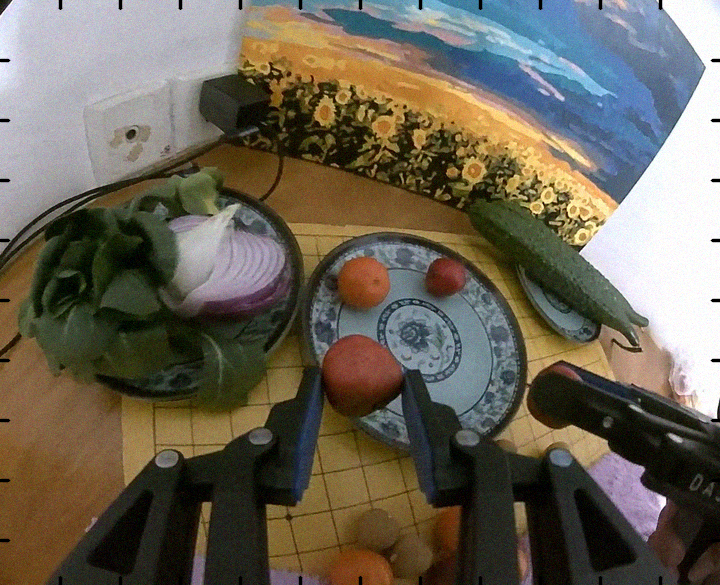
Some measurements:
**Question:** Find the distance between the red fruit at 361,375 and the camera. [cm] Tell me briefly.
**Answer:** The red fruit at 361,375 sits 10.6 centimeters from the camera.

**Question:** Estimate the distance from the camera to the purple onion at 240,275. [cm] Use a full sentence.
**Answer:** Looking through the camera, the purple onion at 240,275 is about 15.2 centimeters away.

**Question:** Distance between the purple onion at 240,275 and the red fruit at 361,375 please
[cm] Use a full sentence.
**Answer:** The direct distance between the purple onion at 240,275 and the red fruit at 361,375 works out to 8.6 centimeters.

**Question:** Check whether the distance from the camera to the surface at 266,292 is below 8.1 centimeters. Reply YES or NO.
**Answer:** NO

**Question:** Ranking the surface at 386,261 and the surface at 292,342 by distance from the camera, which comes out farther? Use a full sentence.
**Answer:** Checking the surface at 386,261 against the surface at 292,342, the farther from the camera turns out to be the surface at 386,261.

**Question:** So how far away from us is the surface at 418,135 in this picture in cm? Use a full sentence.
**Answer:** Along the camera's viewing axis, the surface at 418,135 is 29.4 centimeters out.

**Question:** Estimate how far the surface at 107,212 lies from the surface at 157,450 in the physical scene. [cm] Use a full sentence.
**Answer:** In the real scene, the surface at 157,450 and the surface at 107,212 are separated by 12.9 centimeters, point to point.

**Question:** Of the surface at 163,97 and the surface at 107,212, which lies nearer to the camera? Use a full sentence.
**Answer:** Comparing how far the surface at 163,97 and the surface at 107,212 are from the camera, the nearer is the surface at 107,212.

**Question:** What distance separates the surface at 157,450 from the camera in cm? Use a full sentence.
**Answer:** The camera sees the surface at 157,450 at a depth of 13.1 centimeters.

